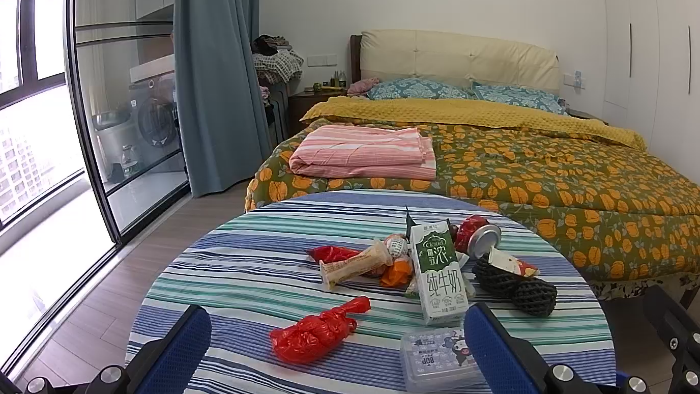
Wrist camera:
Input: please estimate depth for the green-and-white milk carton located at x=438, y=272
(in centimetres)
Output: ~34.2 cm
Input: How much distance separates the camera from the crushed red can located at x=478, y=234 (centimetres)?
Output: ~42.2 cm
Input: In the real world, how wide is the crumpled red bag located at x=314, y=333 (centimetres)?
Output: ~4.2 cm
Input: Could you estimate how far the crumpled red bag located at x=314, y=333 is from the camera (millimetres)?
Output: ~307 mm
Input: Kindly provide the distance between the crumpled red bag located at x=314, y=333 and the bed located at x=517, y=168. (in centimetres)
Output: ~73.9 cm
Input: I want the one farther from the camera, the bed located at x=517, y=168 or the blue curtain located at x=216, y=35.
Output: the blue curtain
